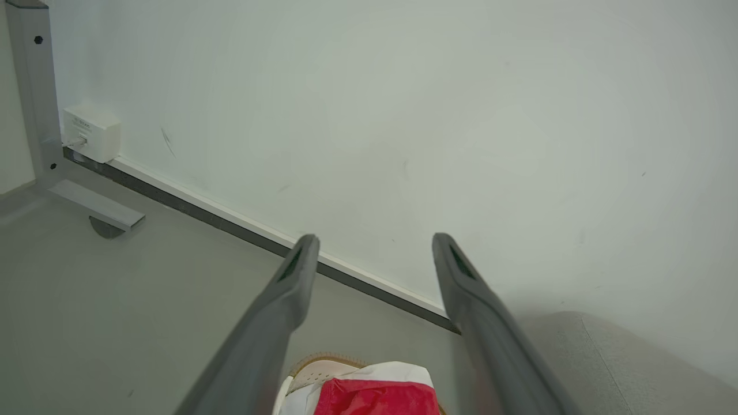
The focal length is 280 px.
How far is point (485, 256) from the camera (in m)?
0.683
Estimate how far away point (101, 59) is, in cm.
51.6
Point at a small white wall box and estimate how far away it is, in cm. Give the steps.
Location: (90, 124)
Edge pixels: (91, 106), (91, 158)
Size in the image = 158 - 106 = 52 px
True size ~ 10.9 cm
Distance = focal length * true size / size in the image = 280 * 10.9 / 52 = 58.7 cm
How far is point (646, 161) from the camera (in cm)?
51.6
